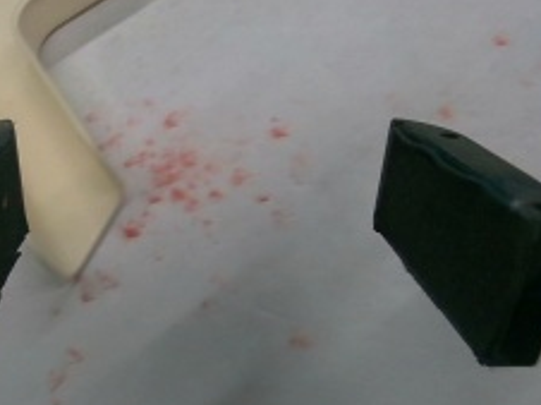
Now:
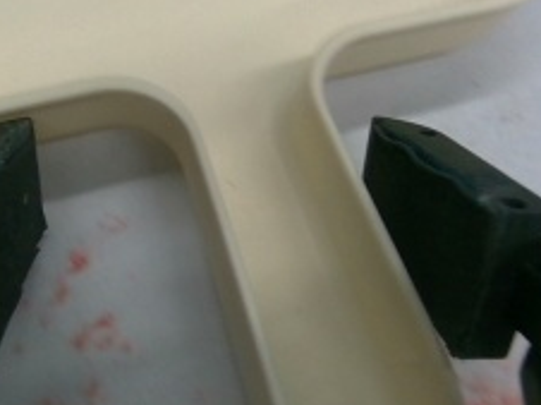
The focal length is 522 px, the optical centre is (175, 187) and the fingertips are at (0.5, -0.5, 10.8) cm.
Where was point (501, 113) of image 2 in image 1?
[170, 2]
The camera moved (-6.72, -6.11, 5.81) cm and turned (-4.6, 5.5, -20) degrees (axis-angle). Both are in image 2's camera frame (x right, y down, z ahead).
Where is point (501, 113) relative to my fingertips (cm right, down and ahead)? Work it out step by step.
Same point in image 1: (170, 2)
Lens distortion: small
Without the rotation = (170, 2) rotated by (4.6, -5.5, 20) degrees = (193, -45)
Parallax in x = 193 - 501 = -308 px
Pixels from centre = 193 - 175 = 18 px
Depth = (focal length * move right - pixels from centre * move ahead) / parallax = (522 * (-6.72) - 18 * 5.81) / (-308) = (-3507.84 - 104.58) / (-308) = -3612.42 / (-308) = 11.7 cm
Right of the camera = (x - centre x) * depth / focal length = (501 - 175) * 11.7 / 522 = 7.3 cm
Down from the camera = (y - centre y) * depth / focal length = (113 - 187) * 11.7 / 522 = -1.7 cm
Offset = (right, down, depth) - fingertips = (7.3, -1.7, 11.7) - (0.5, -0.5, 10.8) = (6.8, -1.2, 0.9) cm
Between the fingers? no
